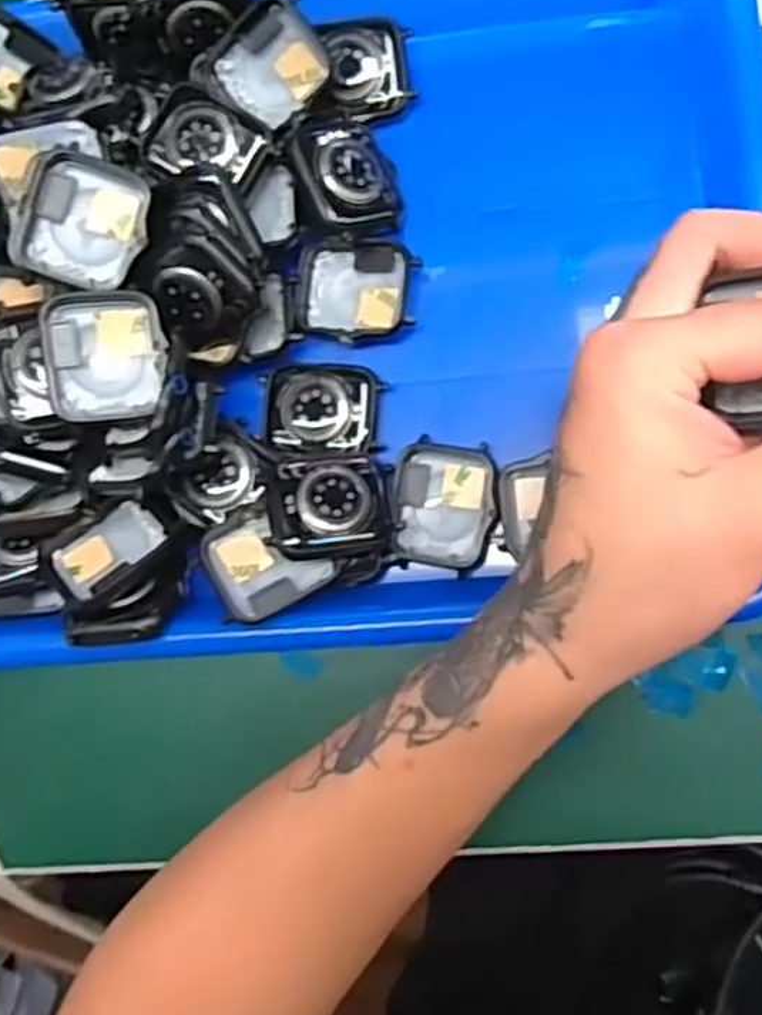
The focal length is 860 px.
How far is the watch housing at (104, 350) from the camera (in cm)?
29.1
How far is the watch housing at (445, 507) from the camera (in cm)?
31.7
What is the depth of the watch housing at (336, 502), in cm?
30.4
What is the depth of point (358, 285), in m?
0.322
